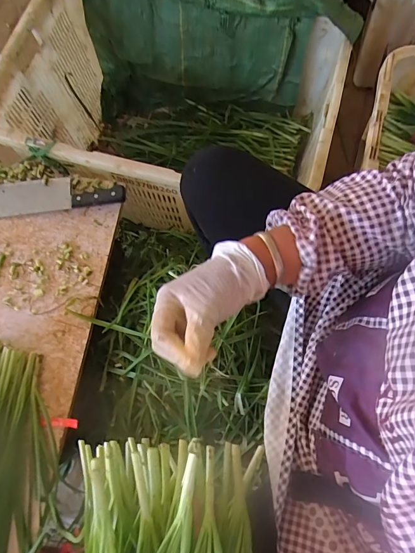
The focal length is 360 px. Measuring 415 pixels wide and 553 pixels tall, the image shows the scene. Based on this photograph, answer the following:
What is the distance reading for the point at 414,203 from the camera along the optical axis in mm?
347

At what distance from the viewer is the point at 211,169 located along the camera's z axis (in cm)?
50.9

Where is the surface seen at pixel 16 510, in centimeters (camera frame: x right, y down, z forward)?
(-28.0, 34.6, 52.6)

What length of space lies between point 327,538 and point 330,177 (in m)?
0.914

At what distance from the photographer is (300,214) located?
38.8 centimetres

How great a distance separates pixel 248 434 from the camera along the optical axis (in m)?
0.592

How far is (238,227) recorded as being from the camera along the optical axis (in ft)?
1.850

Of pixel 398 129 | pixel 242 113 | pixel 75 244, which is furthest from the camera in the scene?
pixel 242 113

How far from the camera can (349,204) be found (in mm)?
367

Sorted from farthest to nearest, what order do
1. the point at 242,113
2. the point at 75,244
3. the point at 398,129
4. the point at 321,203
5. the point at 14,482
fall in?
1. the point at 242,113
2. the point at 398,129
3. the point at 75,244
4. the point at 14,482
5. the point at 321,203

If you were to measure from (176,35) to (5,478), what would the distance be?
88.1 cm

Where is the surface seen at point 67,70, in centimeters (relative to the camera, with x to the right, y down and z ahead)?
(-31.7, -46.8, 85.6)

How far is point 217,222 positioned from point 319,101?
0.492 meters

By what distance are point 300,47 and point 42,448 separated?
894 mm

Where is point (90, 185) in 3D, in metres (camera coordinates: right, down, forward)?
(-0.215, -0.167, 0.682)

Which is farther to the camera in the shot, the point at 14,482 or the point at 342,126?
the point at 342,126

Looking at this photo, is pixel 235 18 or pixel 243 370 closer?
pixel 243 370

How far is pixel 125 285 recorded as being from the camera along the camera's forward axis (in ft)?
2.317

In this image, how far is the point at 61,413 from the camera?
22.33 inches

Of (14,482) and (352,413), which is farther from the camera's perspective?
(14,482)

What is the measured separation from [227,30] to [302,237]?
603 mm

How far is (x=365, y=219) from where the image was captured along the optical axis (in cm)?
35.9

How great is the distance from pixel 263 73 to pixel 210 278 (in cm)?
70.1
